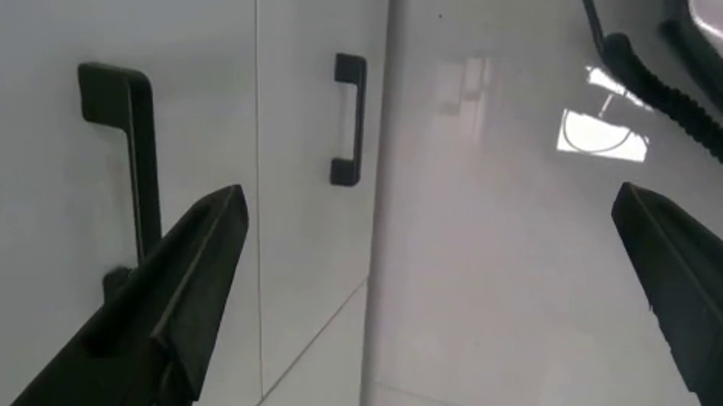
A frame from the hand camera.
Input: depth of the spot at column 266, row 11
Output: 27.7 centimeters
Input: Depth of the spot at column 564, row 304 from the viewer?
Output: 57.7 centimeters
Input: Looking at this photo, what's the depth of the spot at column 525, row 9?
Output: 52.3 centimeters
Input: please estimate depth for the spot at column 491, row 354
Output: 63.0 centimeters
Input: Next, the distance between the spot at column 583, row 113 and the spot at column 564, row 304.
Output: 22.4 centimeters
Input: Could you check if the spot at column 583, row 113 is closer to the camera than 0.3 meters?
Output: no
